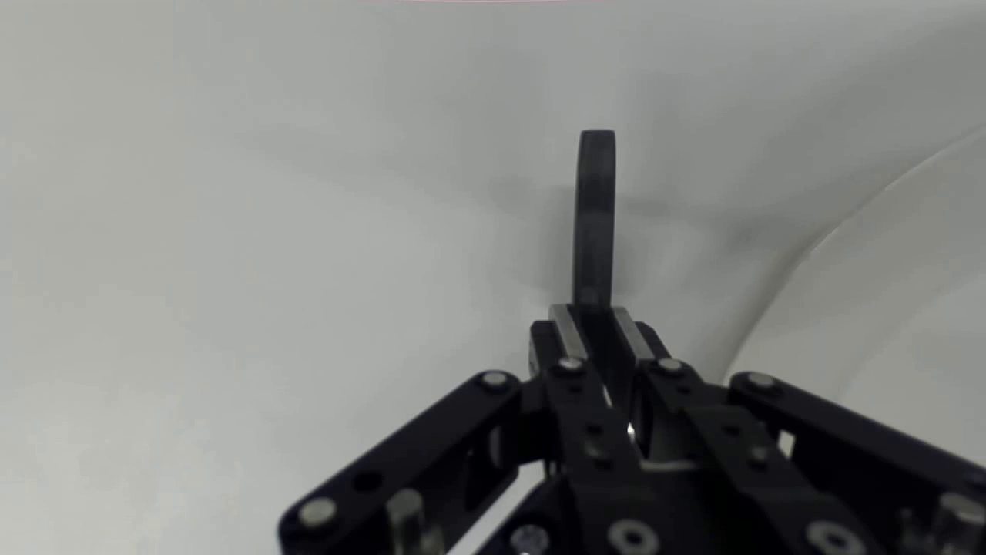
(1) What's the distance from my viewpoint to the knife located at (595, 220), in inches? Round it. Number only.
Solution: 6
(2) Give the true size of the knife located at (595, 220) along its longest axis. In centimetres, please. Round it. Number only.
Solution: 5
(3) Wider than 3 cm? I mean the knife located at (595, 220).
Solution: No.
